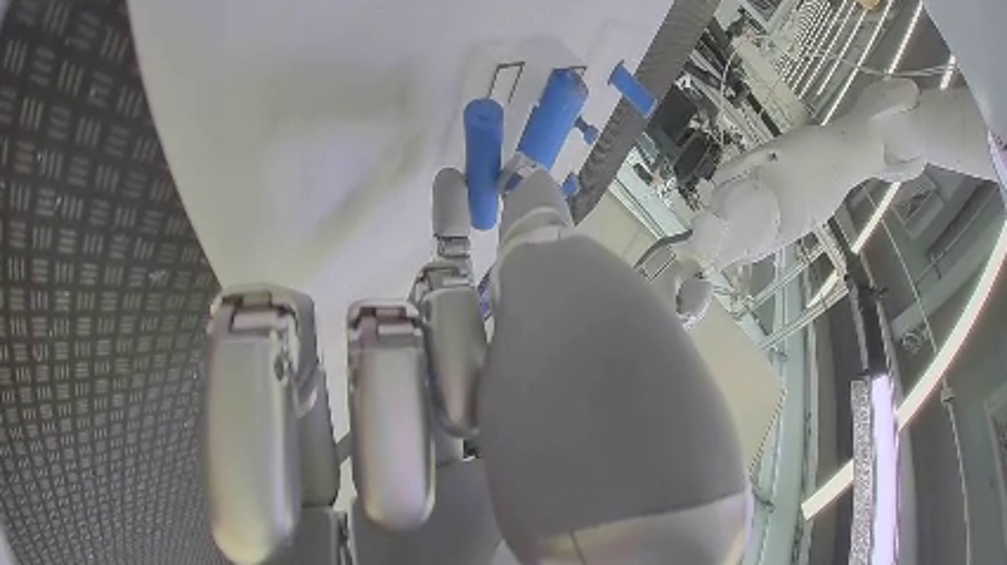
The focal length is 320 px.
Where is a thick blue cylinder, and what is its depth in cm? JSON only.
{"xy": [559, 112], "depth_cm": 15.7}
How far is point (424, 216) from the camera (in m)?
0.17
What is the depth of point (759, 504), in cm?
154.4
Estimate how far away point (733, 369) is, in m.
1.07
